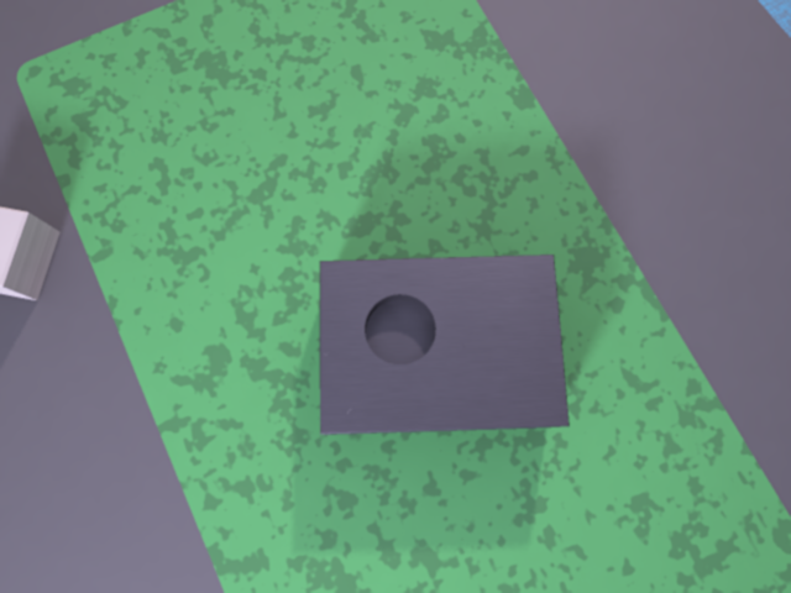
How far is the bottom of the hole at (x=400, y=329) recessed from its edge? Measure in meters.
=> About 0.010 m.
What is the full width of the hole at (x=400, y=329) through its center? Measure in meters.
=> About 0.029 m.
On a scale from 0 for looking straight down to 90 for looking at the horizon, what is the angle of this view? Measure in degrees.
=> About 13 degrees.
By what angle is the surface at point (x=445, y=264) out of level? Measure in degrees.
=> About 1 degree.
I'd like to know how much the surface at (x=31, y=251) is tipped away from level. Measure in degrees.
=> About 90 degrees.
